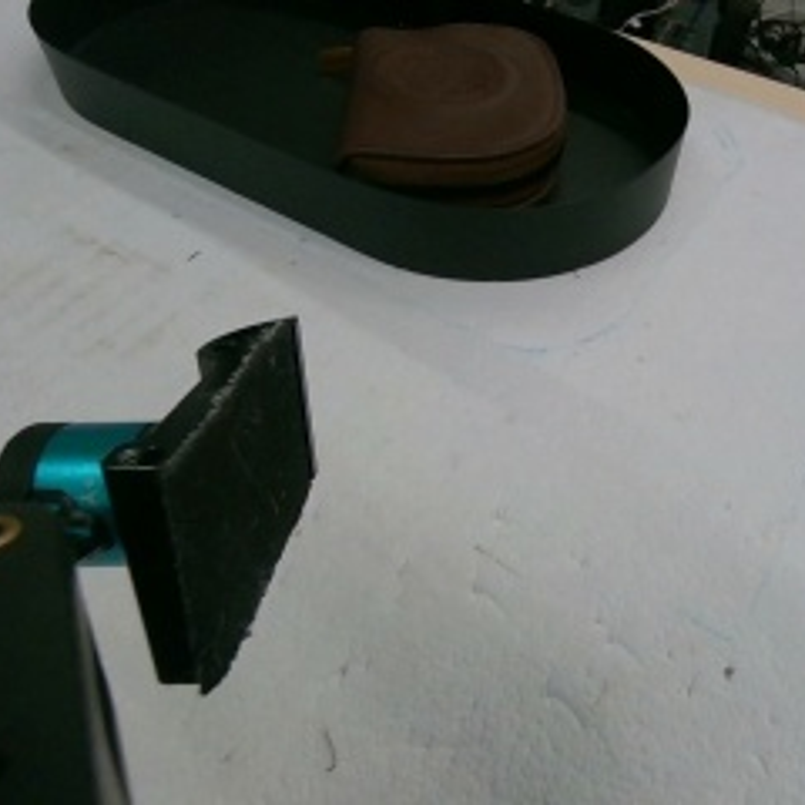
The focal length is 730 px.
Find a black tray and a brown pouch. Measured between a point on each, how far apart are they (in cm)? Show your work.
Black tray: pixel (189, 75), depth ~ 32.9 cm
Brown pouch: pixel (454, 125), depth ~ 25.4 cm
Difference across the image ~ 13.6 cm
Depth difference = 32.9 - 25.4 = 7.5 cm
Total distance = sqrt(difference across the image**2 + depth difference**2) = sqrt(13.6**2 + 7.5**2) = 15.5 cm
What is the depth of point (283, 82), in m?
0.328
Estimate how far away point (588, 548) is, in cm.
18.0
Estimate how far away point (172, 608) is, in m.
0.074
